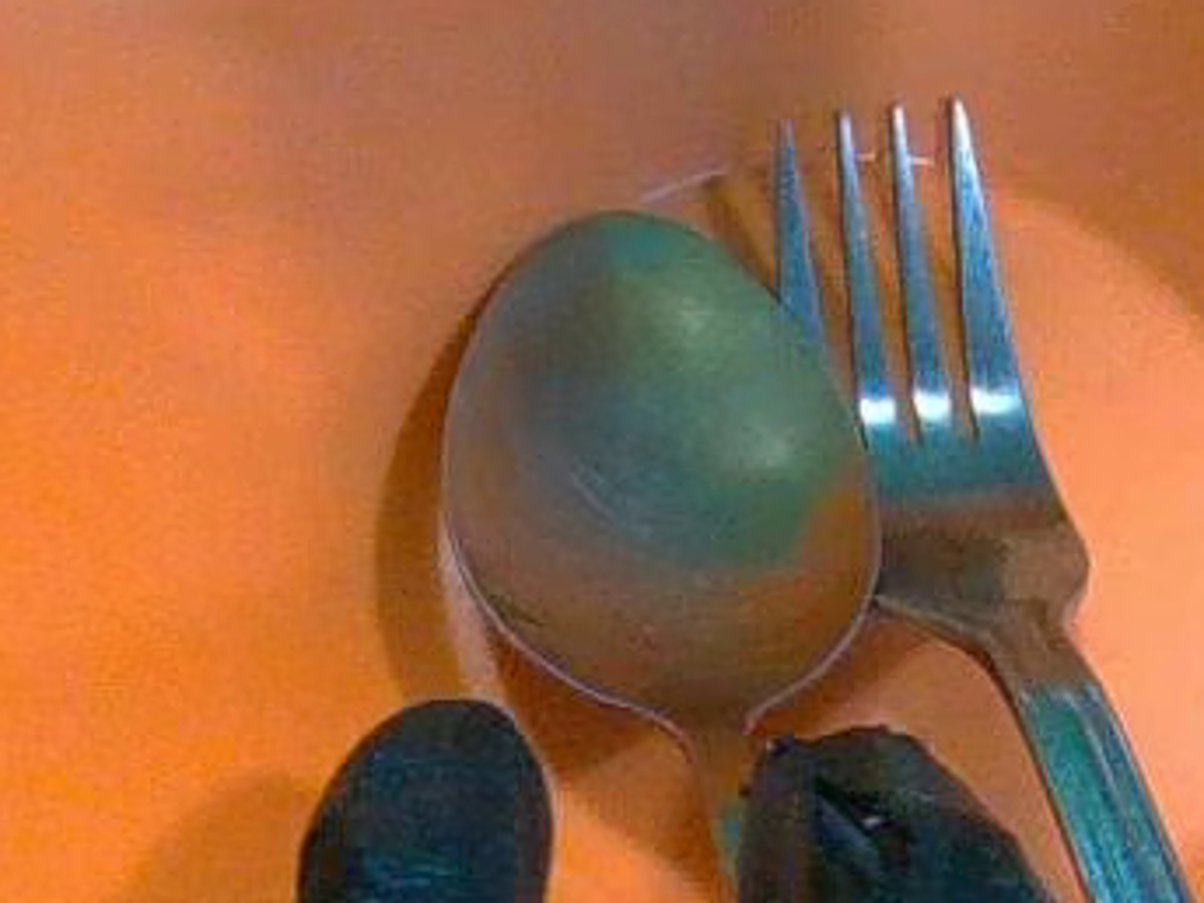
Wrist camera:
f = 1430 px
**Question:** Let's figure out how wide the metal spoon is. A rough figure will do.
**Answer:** The real width of the metal spoon is roughly 0.05 m.

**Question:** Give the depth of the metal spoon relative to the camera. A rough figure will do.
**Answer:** The metal spoon sits 0.12 m from the camera.

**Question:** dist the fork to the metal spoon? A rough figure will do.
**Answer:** In the real scene, the fork and the metal spoon are separated by 0.04 m, point to point.

